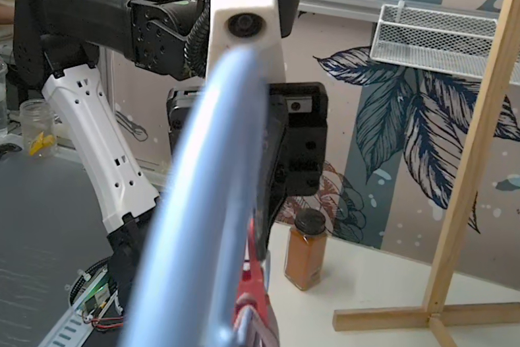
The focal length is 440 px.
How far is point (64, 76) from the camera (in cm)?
54.9
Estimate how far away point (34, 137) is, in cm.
92.6
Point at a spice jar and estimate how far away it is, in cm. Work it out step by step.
Pixel: (306, 248)
Endpoints: (299, 288), (313, 208)
Size in the image = sqrt((313 - 299)**2 + (288 - 208)**2) = 81 px
Physical size ~ 11.2 cm
Depth = focal length * physical size / size in the image = 440 * 11.2 / 81 = 60.8 cm
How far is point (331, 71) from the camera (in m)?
0.73
